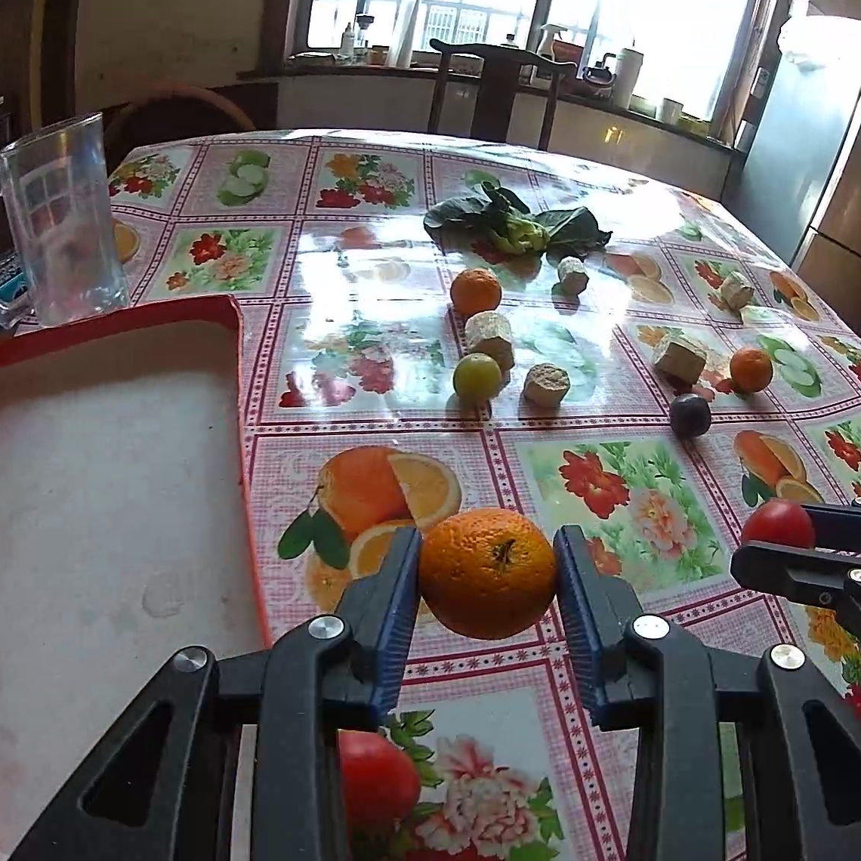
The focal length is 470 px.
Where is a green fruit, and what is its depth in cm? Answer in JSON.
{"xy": [478, 375], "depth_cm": 24.4}
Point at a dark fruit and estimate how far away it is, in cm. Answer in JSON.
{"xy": [688, 409], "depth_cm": 26.1}
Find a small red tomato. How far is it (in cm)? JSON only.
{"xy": [780, 522], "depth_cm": 14.1}
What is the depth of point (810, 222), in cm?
114.7
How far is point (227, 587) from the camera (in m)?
0.153
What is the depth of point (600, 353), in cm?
31.3
